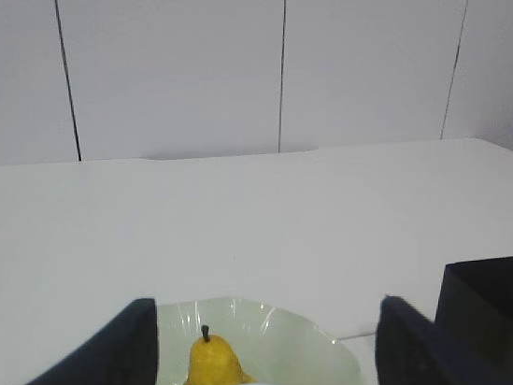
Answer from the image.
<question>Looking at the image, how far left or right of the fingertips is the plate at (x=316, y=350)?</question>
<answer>Right 40 millimetres.</answer>
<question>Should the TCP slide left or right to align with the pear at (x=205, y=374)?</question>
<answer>Left.</answer>
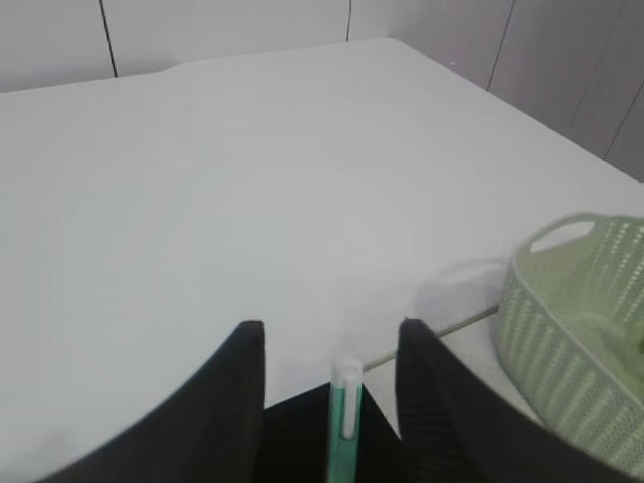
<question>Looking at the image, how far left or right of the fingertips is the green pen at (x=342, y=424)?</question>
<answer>Right 6 millimetres.</answer>
